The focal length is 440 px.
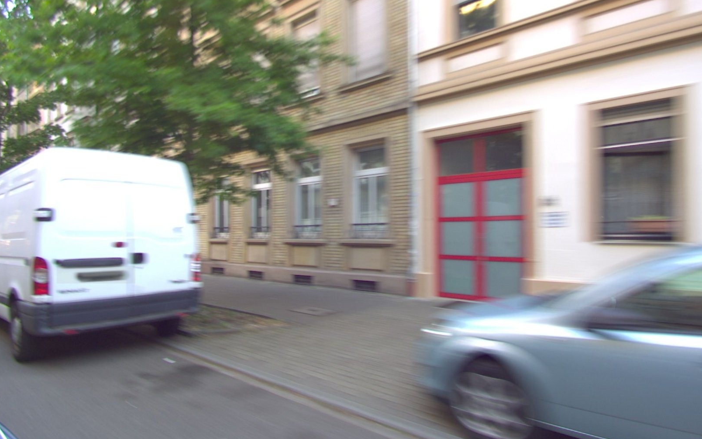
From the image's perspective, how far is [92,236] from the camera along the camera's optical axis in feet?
16.3

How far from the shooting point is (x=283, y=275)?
11.8 metres

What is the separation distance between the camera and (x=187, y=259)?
19.0 feet

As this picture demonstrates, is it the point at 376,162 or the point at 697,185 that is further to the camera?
the point at 376,162

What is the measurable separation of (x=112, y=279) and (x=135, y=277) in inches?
9.5

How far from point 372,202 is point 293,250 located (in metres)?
2.62

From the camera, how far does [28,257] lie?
4650mm

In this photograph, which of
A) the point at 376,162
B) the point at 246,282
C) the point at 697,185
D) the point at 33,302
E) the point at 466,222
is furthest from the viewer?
the point at 246,282

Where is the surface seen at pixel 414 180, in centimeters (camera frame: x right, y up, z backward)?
(132, 79, -907)

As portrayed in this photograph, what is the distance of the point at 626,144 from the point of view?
270 inches

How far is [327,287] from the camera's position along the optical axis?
10709 millimetres

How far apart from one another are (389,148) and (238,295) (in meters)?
5.00

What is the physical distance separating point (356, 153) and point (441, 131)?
248 centimetres

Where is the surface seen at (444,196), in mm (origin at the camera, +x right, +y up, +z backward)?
(1916, 452, -8951)

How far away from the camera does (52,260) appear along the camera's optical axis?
15.3 ft

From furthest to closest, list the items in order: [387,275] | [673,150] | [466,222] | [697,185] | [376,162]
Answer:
[376,162]
[387,275]
[466,222]
[673,150]
[697,185]

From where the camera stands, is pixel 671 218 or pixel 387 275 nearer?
pixel 671 218

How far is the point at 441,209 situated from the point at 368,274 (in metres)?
2.27

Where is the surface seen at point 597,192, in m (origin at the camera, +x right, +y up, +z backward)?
(3.89, 0.41, -6.88)

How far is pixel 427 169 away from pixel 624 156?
344cm

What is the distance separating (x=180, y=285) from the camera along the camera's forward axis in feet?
18.9

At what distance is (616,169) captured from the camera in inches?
291

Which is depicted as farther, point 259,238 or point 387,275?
point 259,238
